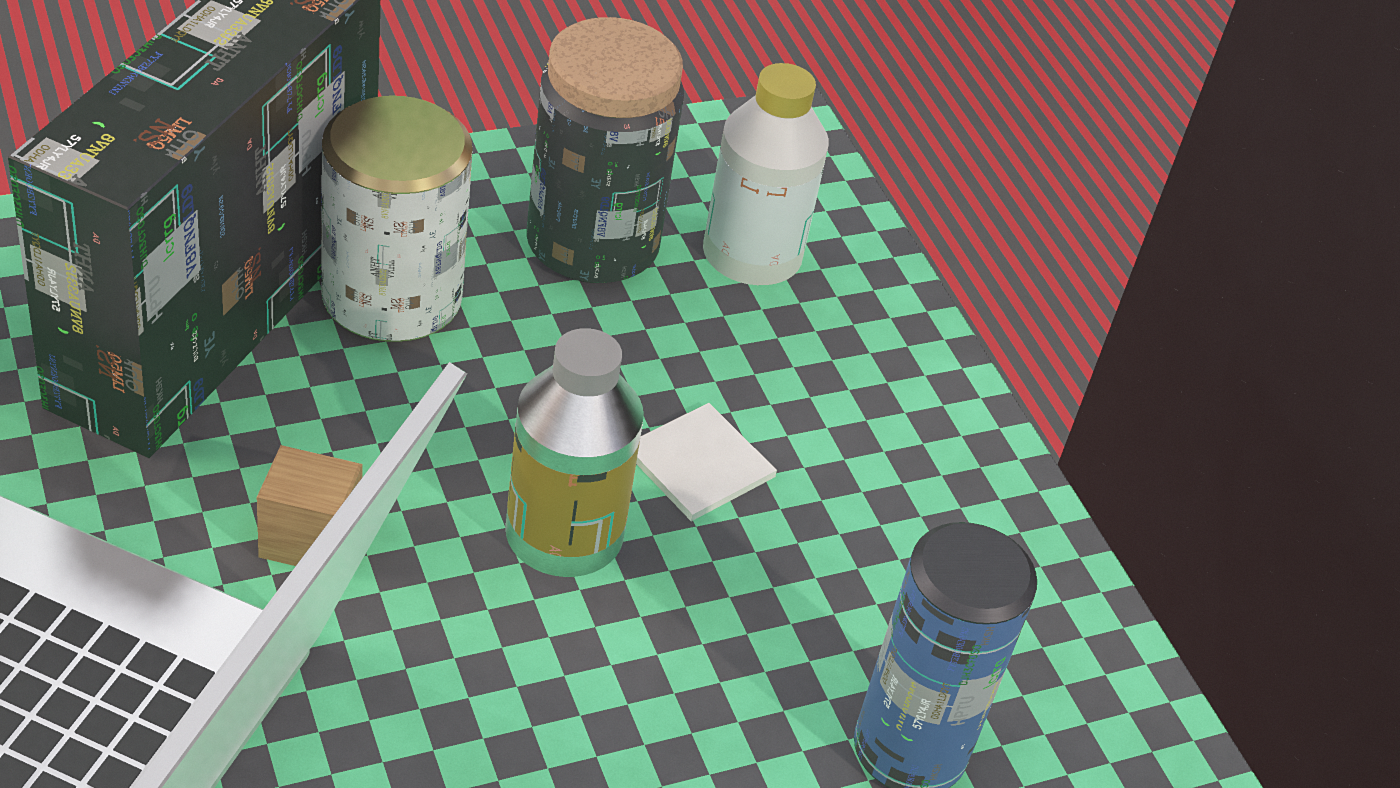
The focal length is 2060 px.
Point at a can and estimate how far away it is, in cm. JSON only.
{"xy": [944, 655], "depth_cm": 84.9}
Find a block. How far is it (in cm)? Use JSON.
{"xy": [300, 501], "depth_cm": 93.6}
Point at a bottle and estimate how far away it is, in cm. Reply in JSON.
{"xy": [574, 458], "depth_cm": 92.5}
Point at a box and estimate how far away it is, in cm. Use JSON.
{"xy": [183, 207], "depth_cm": 93.1}
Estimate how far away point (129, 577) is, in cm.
93.6
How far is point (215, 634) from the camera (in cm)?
92.0
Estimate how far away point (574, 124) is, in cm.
104.9
